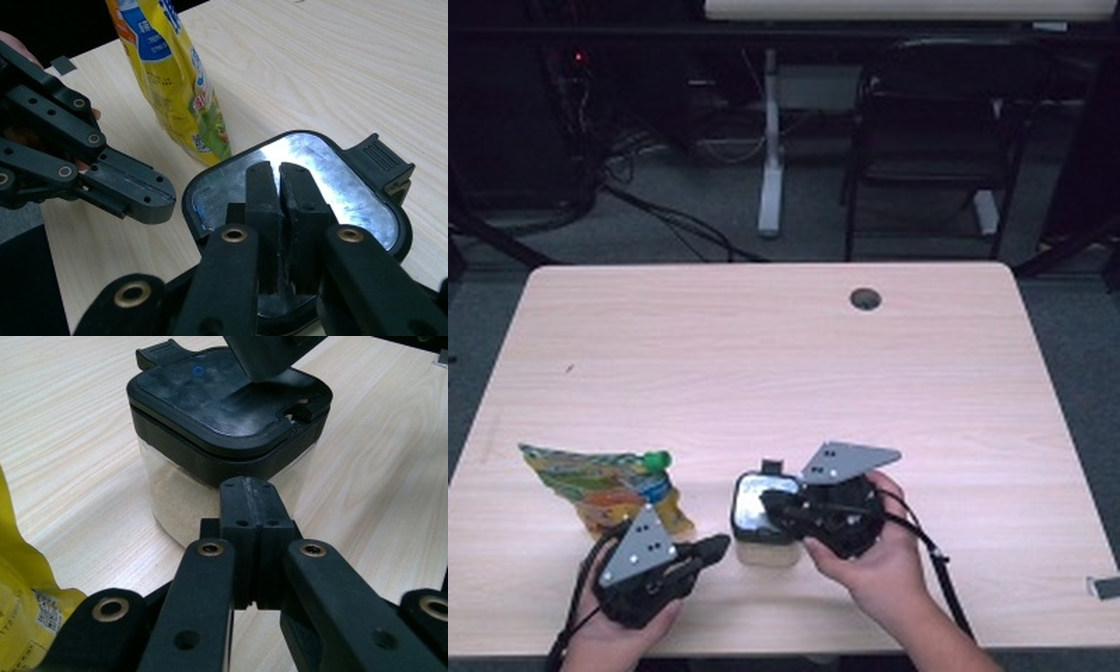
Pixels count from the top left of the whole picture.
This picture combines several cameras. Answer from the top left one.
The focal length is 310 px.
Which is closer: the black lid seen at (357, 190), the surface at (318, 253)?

the surface at (318, 253)

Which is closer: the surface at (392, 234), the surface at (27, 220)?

the surface at (392, 234)

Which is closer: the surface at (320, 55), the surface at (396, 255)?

the surface at (396, 255)

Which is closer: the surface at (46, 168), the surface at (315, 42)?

the surface at (46, 168)

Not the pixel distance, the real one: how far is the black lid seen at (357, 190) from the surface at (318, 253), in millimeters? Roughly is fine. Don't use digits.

fifty-one millimetres

